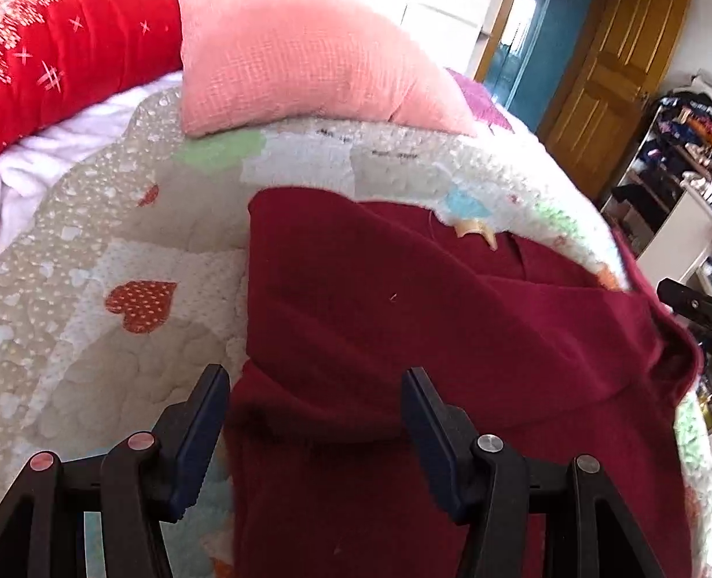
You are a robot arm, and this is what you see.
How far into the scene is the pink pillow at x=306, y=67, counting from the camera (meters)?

0.311 m

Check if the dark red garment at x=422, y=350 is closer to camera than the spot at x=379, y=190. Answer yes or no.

Yes

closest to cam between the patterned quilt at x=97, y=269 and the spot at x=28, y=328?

The spot at x=28, y=328

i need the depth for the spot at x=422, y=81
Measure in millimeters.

399 mm

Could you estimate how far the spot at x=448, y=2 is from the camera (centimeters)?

139.4 cm

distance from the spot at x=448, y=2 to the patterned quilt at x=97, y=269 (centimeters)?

205.0 cm

